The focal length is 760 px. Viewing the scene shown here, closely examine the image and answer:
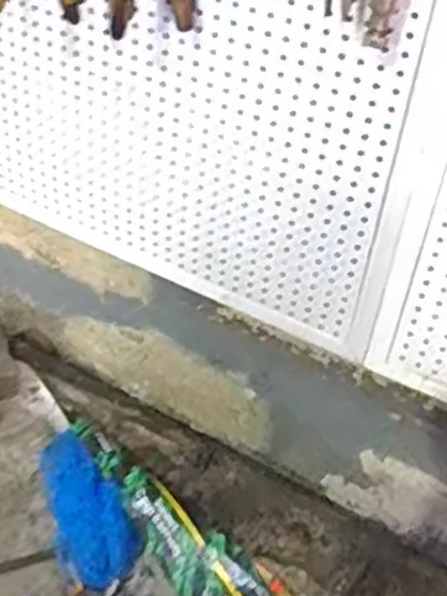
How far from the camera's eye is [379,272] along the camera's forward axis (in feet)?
2.268

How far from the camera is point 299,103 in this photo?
61.5cm

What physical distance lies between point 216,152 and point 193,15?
0.445ft

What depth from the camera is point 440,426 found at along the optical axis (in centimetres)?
84.0

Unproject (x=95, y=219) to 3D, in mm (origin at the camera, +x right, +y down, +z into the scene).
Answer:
(-141, -89, 846)

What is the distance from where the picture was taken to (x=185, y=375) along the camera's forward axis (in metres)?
1.006

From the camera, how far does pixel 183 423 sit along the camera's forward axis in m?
1.047

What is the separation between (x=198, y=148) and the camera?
70.2 cm

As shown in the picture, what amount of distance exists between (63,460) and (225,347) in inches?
8.94

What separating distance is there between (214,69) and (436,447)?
0.488m

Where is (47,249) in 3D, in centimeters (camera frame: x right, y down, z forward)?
(-21.8, -6.3, 96.4)

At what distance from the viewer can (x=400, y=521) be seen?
0.966m

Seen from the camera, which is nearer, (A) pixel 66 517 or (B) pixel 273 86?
(B) pixel 273 86

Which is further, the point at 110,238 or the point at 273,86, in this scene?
the point at 110,238

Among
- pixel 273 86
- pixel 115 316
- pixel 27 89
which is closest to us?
pixel 273 86

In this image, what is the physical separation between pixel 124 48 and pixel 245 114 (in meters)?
0.131

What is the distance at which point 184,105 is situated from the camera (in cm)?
67.7

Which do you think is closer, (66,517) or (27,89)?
(27,89)

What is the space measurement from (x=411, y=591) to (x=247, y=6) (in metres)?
0.664

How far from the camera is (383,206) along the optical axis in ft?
2.121

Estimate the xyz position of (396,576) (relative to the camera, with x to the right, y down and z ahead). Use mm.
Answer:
(195, 304, 912)

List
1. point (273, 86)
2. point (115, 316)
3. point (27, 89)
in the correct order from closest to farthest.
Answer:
point (273, 86), point (27, 89), point (115, 316)

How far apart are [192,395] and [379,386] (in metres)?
0.280
